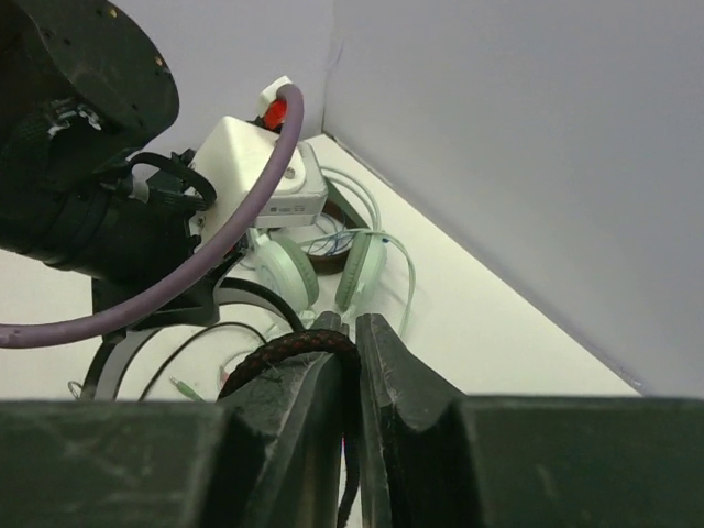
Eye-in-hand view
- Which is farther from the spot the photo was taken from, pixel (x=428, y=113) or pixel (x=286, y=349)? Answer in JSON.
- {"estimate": "pixel (x=428, y=113)"}
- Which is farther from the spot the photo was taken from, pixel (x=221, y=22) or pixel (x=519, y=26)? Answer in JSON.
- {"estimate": "pixel (x=221, y=22)"}
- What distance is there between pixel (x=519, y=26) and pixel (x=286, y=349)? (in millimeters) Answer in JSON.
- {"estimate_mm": 600}
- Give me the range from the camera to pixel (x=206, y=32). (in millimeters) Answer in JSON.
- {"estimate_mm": 718}
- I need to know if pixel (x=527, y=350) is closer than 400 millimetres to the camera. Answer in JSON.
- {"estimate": false}
